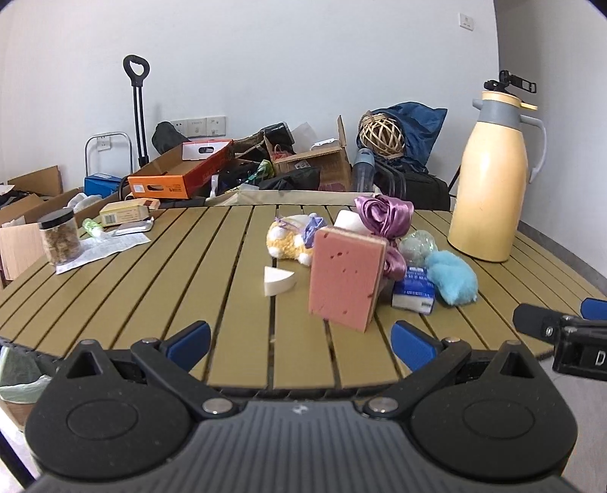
Between the point at column 272, row 210 and the point at column 154, row 46, the nearer to the camera turns out to be the point at column 272, row 210.
Looking at the point at column 153, row 95 and the point at column 330, row 297, the camera sits closer to the point at column 330, row 297.
The camera's distance to the point at column 343, row 397 comes out to 23 cm.
The point at column 161, row 284 is at a depth of 37 cm.
The direct distance between the point at column 343, row 397 and the point at column 161, row 284 works out to 29 cm.
The 3D distance between the point at column 272, row 210 and the point at column 155, row 369 comes to 63 cm.
Measured from the camera, the point at column 155, row 369 is 7 cm away.
